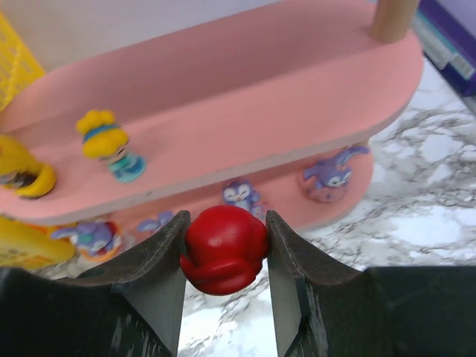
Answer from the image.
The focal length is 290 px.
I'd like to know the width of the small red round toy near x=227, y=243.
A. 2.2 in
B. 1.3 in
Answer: B.
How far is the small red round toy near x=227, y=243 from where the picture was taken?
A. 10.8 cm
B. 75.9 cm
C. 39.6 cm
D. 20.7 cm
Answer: A.
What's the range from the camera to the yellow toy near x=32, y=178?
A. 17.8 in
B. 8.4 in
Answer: B.
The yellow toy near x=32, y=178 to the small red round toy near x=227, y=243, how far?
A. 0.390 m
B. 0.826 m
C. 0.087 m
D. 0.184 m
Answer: D.
